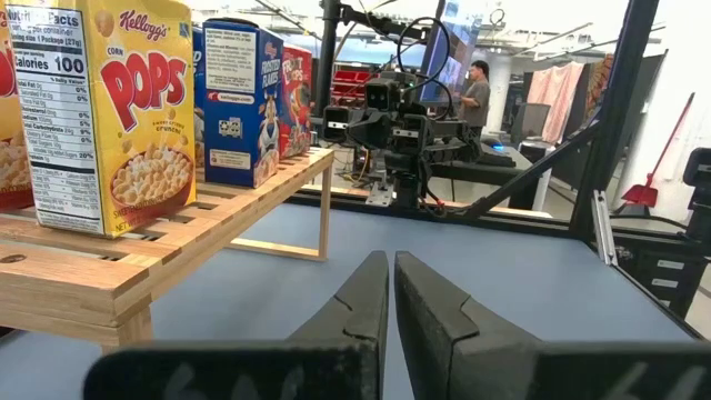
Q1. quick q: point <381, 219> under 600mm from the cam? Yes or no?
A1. no

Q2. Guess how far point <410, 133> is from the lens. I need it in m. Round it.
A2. 0.59m, roughly.

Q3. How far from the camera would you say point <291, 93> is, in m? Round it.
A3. 0.36m from the camera.

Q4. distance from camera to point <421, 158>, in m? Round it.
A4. 0.72m or so.

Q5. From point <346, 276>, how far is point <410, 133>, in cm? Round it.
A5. 26cm

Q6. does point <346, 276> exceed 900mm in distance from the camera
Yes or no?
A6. no

